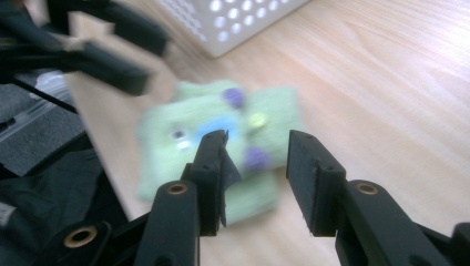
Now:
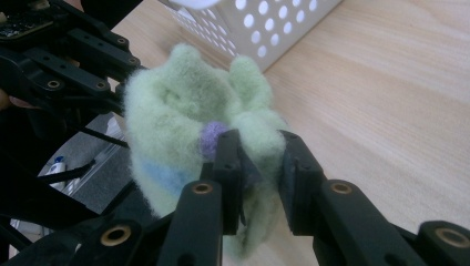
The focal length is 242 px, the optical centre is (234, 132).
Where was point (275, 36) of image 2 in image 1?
[237, 25]
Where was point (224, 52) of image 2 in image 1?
[187, 29]
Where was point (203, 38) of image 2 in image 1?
[168, 10]
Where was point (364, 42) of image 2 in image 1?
[307, 48]
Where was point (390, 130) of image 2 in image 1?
[313, 121]
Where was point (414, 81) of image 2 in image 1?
[336, 86]
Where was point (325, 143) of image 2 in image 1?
hidden
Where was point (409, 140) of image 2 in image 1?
[325, 130]
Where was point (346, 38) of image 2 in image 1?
[295, 41]
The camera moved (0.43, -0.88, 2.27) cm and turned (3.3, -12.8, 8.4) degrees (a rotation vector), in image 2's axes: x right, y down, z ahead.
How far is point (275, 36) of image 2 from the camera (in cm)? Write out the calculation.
Match in image 1: (237, 25)
Lens distortion: small
Without the rotation = (237, 25) rotated by (-3.3, 12.8, -8.4) degrees = (276, 36)
Disparity in x = 276 - 275 = 1 px, too small to triangulate
Estimated depth ≈ 20.0 cm
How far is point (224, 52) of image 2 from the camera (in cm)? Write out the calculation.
Match in image 1: (187, 29)
Lens distortion: small
Without the rotation = (187, 29) rotated by (-3.3, 12.8, -8.4) degrees = (229, 51)
Disparity in x = 229 - 224 = 5 px, too small to triangulate
Estimated depth ≈ 24.7 cm
